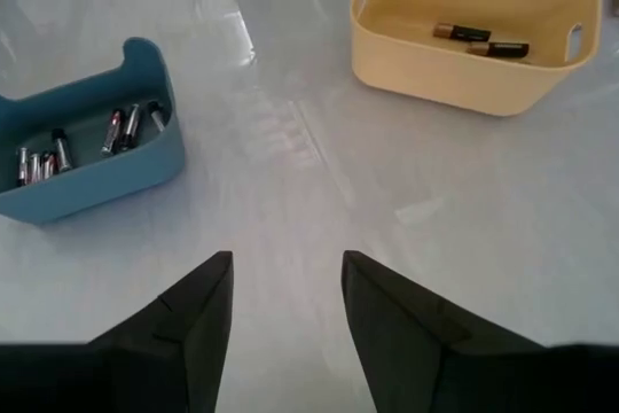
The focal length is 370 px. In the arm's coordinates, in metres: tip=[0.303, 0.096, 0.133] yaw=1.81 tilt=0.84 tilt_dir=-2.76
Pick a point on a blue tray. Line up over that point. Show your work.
Blue tray: at (1, 124)
Going straight down, the gripper lands at: (309, 335)
Gap right in the picture ≈ -0.231 m
Gap up in the picture ≈ 0.156 m
Picture right, in the arm's axes = (cos(yaw), sin(yaw)) = (cos(1.81), sin(1.81)) = (-0.237, 0.972)
Picture up, in the arm's axes = (-sin(yaw), cos(yaw)) = (-0.972, -0.237)
Move = gap right × picture right + gap up × picture up = -0.231 × (-0.237, 0.972) + 0.156 × (-0.972, -0.237) = (-0.097, -0.262) m
New position = tip + move = (0.303, 0.096) + (-0.097, -0.262) = (0.206, -0.166) m
Distance to move = √((-0.097)² + (-0.262)²) = 0.279 m
Lined up before moving (within 0.02 m)? 0.279 ≥ 0.02, so no
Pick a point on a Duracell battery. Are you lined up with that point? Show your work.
Duracell battery: at (453, 32)
Going straight down, the gripper lands at: (309, 335)
Gap right in the picture ≈ 0.135 m
Gap up in the picture ≈ 0.239 m
Picture right, in the arm's axes = (cos(yaw), sin(yaw)) = (cos(1.81), sin(1.81)) = (-0.237, 0.972)
Picture up, in the arm's axes = (-sin(yaw), cos(yaw)) = (-0.972, -0.237)
Move = gap right × picture right + gap up × picture up = 0.135 × (-0.237, 0.972) + 0.239 × (-0.972, -0.237) = (-0.264, 0.075) m
New position = tip + move = (0.303, 0.096) + (-0.264, 0.075) = (0.039, 0.171) m
Distance to move = √((-0.264)² + 0.075²) = 0.274 m
Lined up (within 0.02 m)? 0.274 ≥ 0.02, so no
